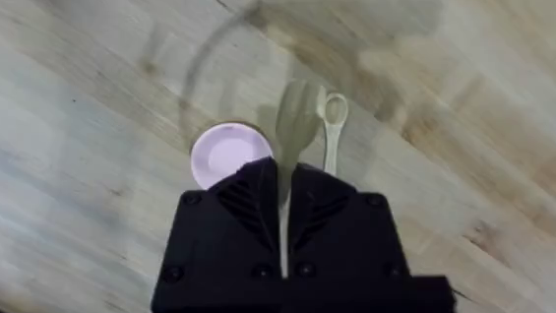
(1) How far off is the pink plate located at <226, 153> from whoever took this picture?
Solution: 34.8 centimetres
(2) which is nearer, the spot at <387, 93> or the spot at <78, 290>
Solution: the spot at <387, 93>
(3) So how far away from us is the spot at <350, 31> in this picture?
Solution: 31.8 centimetres
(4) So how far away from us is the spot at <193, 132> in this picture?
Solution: 34.5 centimetres
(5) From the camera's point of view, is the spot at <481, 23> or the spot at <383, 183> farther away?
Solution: the spot at <383, 183>
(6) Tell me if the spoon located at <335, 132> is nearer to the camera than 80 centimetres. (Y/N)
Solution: Y
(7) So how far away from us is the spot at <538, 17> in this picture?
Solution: 32.2 centimetres
